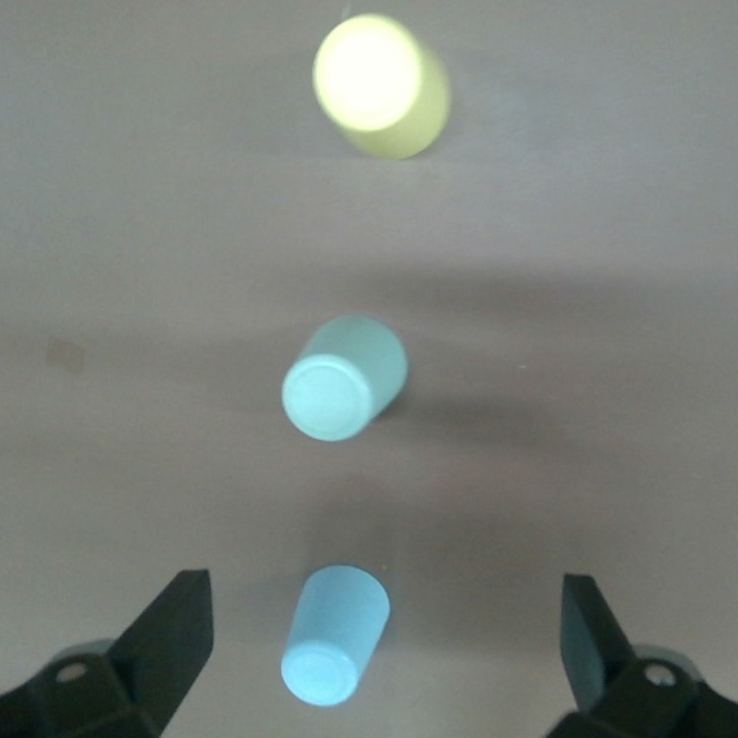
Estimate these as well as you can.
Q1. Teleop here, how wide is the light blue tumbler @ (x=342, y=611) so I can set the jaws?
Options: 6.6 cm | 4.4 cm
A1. 6.6 cm

